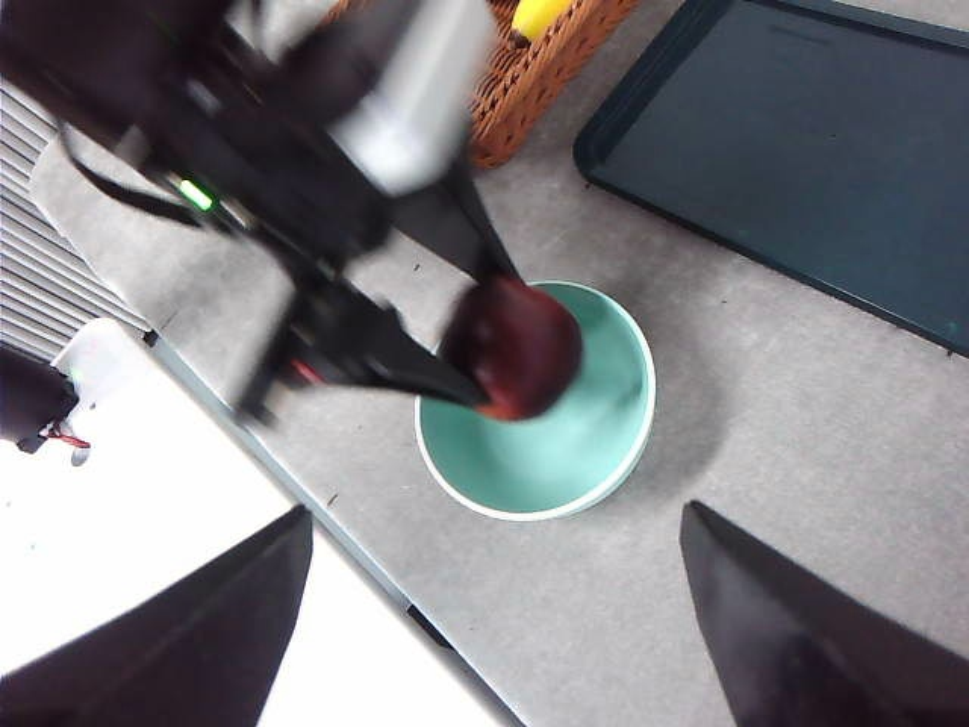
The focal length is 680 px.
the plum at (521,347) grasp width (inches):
2
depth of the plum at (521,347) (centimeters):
26
